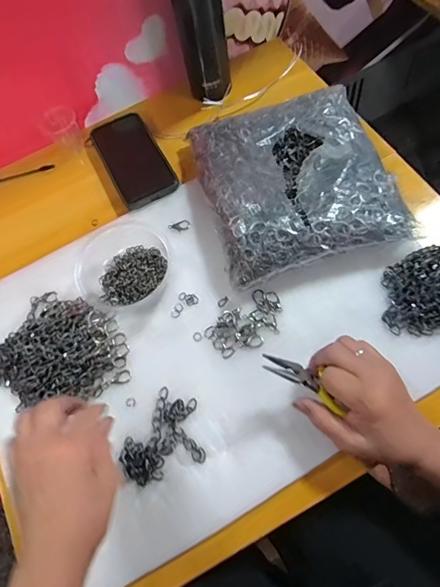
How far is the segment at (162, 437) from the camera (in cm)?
42.9
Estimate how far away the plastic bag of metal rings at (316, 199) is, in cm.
49.8
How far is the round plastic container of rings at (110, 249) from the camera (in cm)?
51.1
